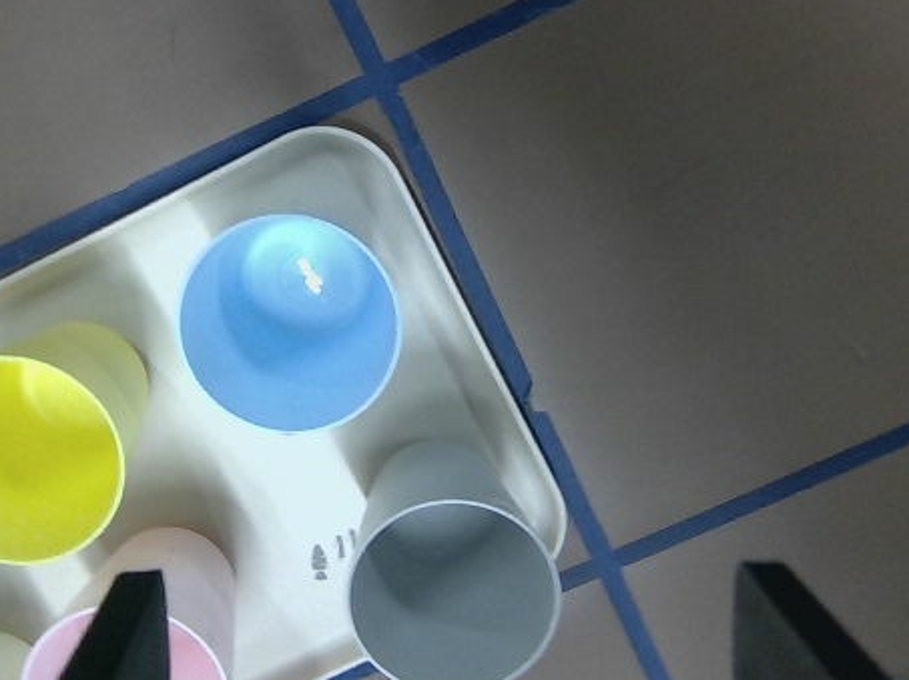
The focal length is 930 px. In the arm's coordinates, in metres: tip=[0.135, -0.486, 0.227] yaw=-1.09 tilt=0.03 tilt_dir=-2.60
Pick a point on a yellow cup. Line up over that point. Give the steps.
Yellow cup: at (17, 442)
Going straight down, the gripper lands at: (405, 309)
Error right in the picture ≈ -0.155 m
Error up in the picture ≈ -0.042 m
Picture right, in the arm's axes = (cos(yaw), sin(yaw)) = (cos(-1.09), sin(-1.09)) = (0.462, -0.887)
Picture up, in the arm's axes = (-sin(yaw), cos(yaw)) = (0.887, 0.462)
Move = error right × picture right + error up × picture up = -0.155 × (0.462, -0.887) + (-0.042) × (0.887, 0.462) = (-0.109, 0.118) m
New position = tip + move = (0.135, -0.486) + (-0.109, 0.118) = (0.026, -0.368) m
Distance to move = √((-0.109)² + 0.118²) = 0.161 m
Lined up to begin with (within 0.02 m)? 0.161 ≥ 0.02, so no
